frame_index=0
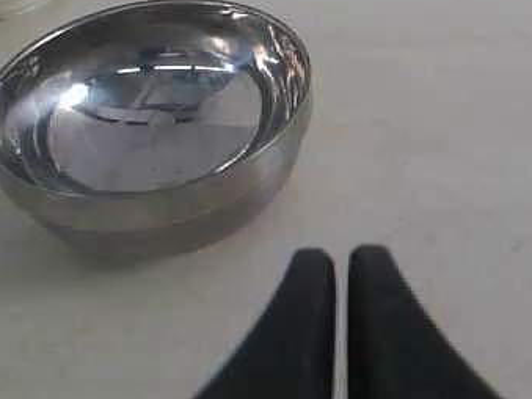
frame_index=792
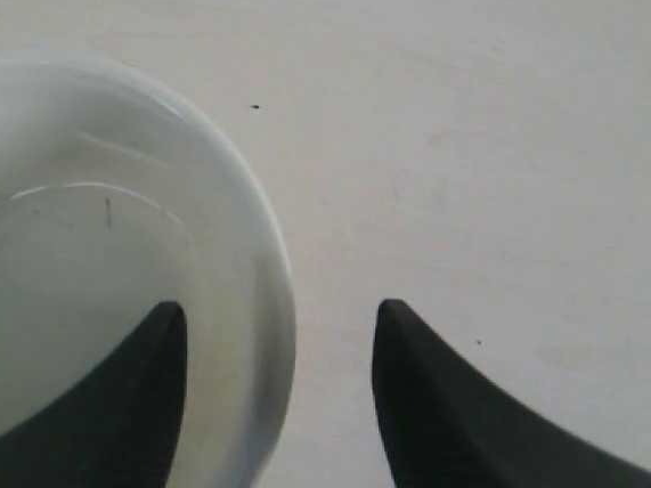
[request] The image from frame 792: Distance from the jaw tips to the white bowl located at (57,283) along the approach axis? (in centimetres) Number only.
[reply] 4.7
